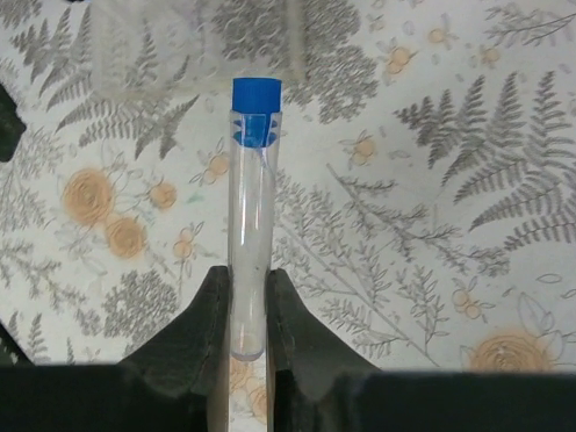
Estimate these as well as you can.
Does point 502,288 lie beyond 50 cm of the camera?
no
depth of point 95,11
about 35 cm
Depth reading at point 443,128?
about 31 cm
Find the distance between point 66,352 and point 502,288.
about 29 cm
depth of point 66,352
about 34 cm
